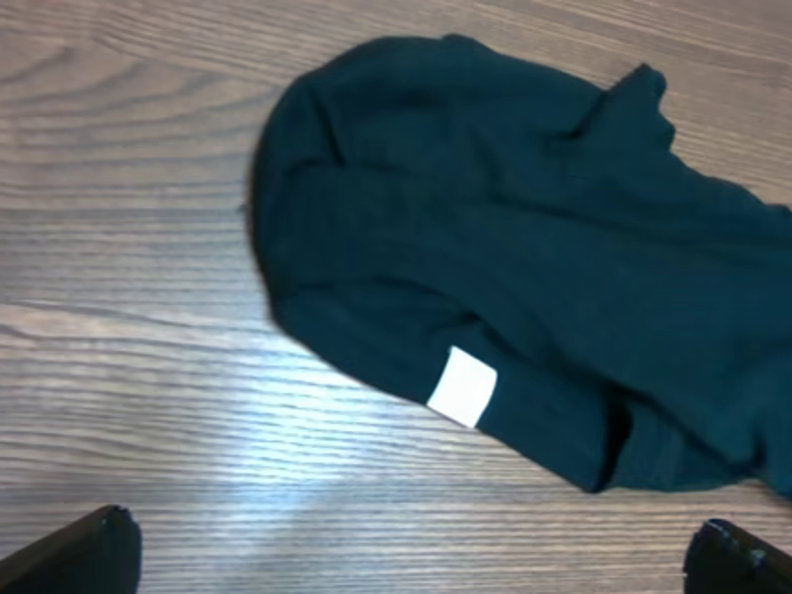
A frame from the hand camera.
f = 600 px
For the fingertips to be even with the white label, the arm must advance 18.5 centimetres.
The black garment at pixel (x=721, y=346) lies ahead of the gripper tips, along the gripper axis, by 23.9 centimetres.
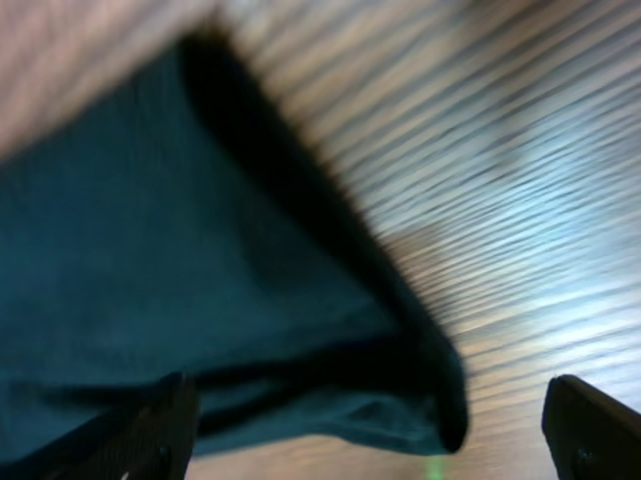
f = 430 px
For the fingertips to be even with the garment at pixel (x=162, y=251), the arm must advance 6.2 centimetres.
